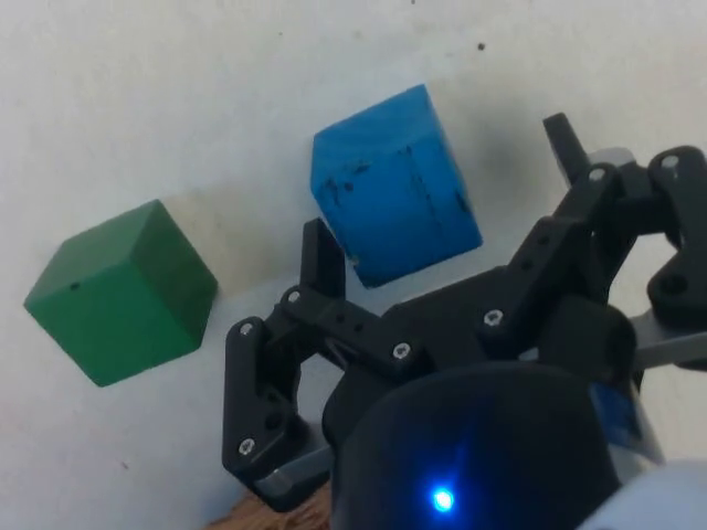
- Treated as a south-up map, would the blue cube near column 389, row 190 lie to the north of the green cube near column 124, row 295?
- No
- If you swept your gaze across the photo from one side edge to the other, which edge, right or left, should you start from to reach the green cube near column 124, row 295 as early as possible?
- Left
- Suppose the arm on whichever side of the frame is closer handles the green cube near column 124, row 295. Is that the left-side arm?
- Yes
